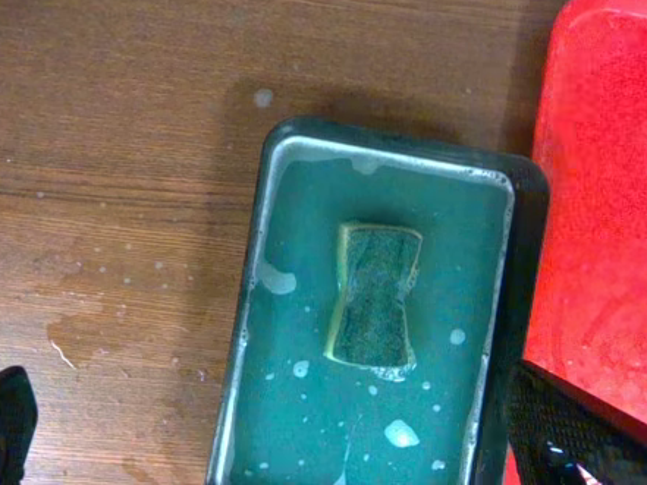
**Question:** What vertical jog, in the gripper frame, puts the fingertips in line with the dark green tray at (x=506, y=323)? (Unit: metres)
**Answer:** Shift 0.134 metres down.

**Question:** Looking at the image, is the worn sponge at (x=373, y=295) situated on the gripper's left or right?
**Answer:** My answer: right.

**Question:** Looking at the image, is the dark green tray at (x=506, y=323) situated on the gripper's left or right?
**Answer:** My answer: right.

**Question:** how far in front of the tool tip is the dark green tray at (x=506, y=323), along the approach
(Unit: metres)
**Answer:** I'd say 0.193 metres.

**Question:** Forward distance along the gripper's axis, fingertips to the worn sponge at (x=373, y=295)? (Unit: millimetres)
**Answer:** The worn sponge at (x=373, y=295) is 199 millimetres ahead.

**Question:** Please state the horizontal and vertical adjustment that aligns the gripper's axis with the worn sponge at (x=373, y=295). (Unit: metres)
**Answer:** It's 0.068 metres right and 0.115 metres down.

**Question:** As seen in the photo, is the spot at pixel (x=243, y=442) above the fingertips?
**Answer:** No.

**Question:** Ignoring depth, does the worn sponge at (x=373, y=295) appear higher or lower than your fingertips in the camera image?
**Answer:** The worn sponge at (x=373, y=295) is higher in the camera image.

